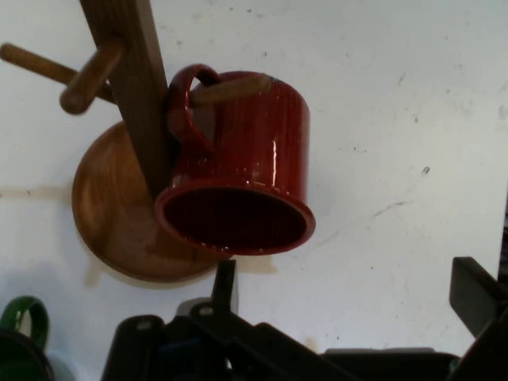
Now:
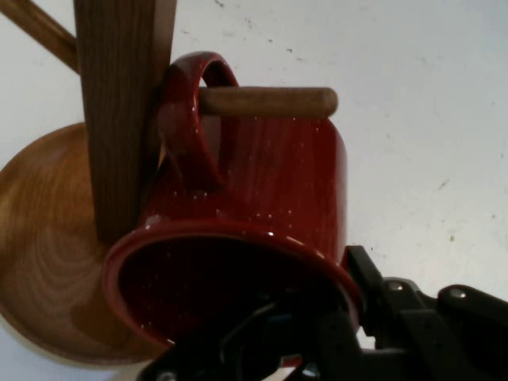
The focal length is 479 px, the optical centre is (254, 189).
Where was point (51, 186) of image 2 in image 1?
[111, 176]
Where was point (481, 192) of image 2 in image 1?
[434, 75]
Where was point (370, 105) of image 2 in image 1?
[326, 34]
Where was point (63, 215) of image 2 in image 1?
[126, 193]
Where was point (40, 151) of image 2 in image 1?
[94, 154]
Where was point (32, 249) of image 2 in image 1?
[115, 221]
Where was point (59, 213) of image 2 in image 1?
[122, 192]
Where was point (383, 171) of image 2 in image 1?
[350, 85]
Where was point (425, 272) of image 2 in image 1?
[399, 152]
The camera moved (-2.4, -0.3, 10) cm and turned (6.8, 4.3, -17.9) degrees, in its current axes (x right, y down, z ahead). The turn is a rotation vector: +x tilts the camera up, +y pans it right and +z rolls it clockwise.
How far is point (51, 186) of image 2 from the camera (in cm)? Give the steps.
In image 1: (111, 176)
Lens distortion: small
Corrected for the turn = (111, 176) rotated by (-6.8, -4.3, 17.9) degrees = (74, 182)
Disparity in x = 74 - 51 = 23 px
Pixels from centre = 74 - 254 = -180 px
Depth = (focal length · move right - pixels from centre · move ahead) / disparity = (479 · (-2.4) - (-180) · 10) / 23 = (-1149.6 - (-1800)) / 23 = 650.4 / 23 = 28.3 cm
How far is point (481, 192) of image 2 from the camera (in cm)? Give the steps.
In image 1: (434, 75)
Lens distortion: small
Corrected for the turn = (434, 75) rotated by (-6.8, -4.3, 17.9) degrees = (409, 187)
Disparity in x = 409 - 481 = -72 px
Pixels from centre = 409 - 254 = 155 px
Depth = (focal length · move right - pixels from centre · move ahead) / disparity = (479 · (-2.4) - 155 · 10) / (-72) = (-1149.6 - 1550) / (-72) = -2699.6 / (-72) = 37.5 cm
